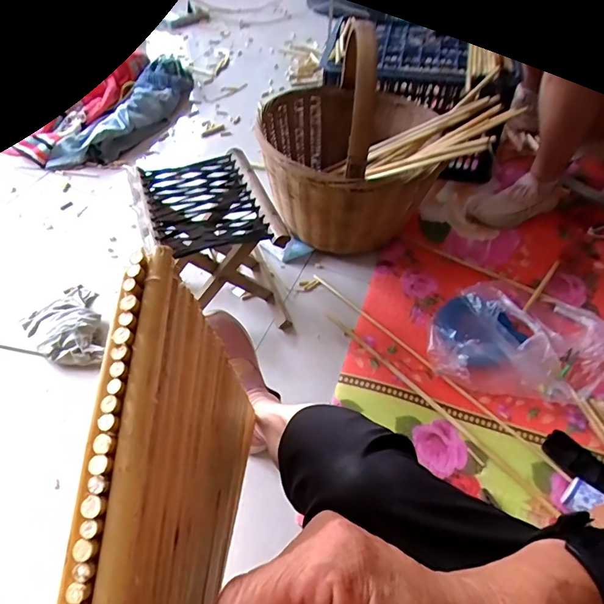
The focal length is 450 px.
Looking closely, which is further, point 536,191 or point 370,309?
point 536,191

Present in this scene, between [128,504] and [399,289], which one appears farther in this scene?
[399,289]

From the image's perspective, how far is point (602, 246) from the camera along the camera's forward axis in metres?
1.261

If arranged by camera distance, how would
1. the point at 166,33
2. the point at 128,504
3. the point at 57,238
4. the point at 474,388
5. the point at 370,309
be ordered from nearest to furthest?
the point at 128,504 < the point at 474,388 < the point at 370,309 < the point at 57,238 < the point at 166,33

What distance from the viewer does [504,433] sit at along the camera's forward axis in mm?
809

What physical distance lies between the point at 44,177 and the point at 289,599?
1.276 m

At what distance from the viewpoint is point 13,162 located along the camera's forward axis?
1.186 meters

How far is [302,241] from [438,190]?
1.224 feet

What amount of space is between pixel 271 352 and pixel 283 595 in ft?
2.374

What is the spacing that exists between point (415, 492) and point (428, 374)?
0.545 m

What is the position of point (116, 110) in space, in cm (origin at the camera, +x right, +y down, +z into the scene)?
(-50.8, -52.4, 123.7)

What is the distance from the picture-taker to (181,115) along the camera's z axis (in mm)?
1338

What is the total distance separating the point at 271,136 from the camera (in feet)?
3.197

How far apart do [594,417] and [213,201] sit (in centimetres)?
79.5

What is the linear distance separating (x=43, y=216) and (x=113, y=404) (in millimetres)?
1081

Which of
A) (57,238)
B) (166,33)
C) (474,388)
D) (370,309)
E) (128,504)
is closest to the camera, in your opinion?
(128,504)

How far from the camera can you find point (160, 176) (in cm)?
83.5

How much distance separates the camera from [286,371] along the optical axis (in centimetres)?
87.8

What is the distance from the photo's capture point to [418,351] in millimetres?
882

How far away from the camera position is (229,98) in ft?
4.520

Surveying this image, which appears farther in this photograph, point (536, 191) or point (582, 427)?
point (536, 191)

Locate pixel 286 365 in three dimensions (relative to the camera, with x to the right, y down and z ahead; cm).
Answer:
(-3.0, 12.4, 88.6)

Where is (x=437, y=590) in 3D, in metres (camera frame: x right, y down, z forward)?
(0.057, 0.121, 0.190)
